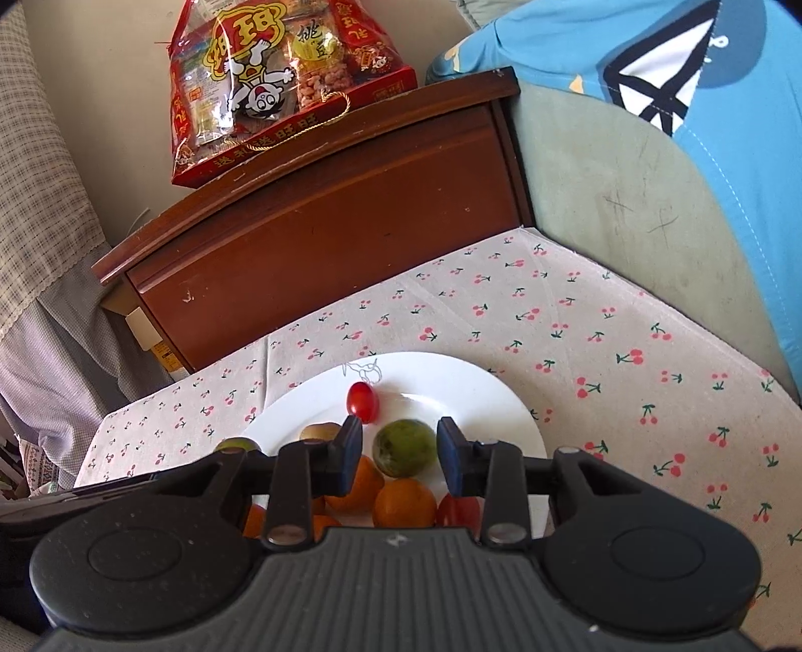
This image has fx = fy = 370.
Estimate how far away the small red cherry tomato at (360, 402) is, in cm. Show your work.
Physical size ≈ 2.0 cm
Opposite edges: (346, 402), (378, 402)
Size in the image = 378 − 346 = 32 px
Distance = focal length × physical size ÷ size in the image = 370 × 2.0 ÷ 32 = 23.1 cm
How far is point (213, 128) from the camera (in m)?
0.441
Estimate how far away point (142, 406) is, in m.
0.366
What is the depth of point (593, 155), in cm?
22.3
